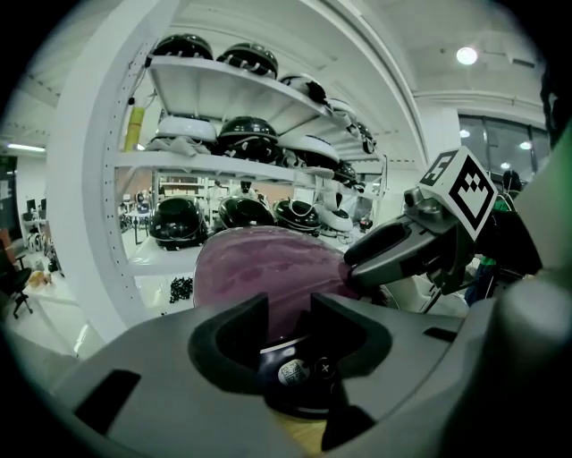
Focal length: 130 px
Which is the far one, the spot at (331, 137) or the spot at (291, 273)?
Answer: The spot at (331, 137).
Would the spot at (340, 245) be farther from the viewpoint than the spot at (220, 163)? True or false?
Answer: True.
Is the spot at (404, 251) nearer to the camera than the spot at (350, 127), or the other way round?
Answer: The spot at (404, 251).
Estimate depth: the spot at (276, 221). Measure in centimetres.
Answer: 96.4 centimetres.
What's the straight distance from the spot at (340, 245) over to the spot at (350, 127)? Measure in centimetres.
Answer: 83.4 centimetres.
